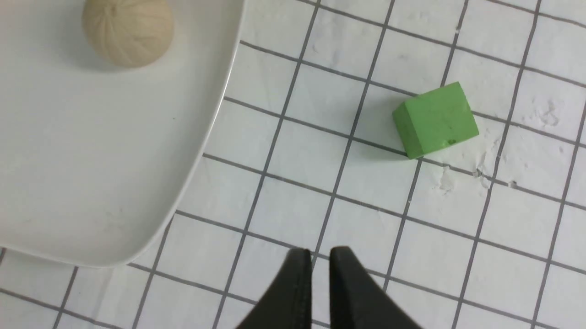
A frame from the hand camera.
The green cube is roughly 1.8 inches across.
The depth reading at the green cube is 9.7 inches.
